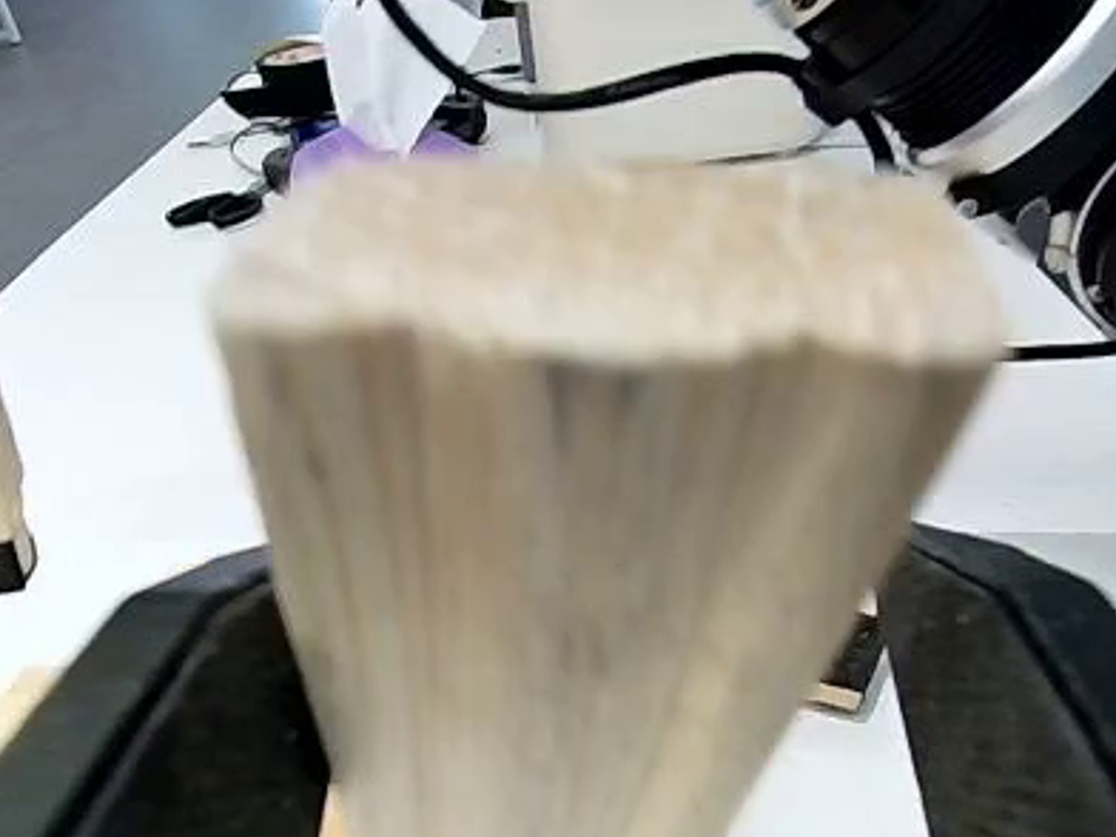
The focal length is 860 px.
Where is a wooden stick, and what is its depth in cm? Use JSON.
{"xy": [661, 516], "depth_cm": 5.9}
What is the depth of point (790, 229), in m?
0.061
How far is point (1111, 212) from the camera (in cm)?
21.0
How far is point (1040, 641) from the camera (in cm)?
6.4
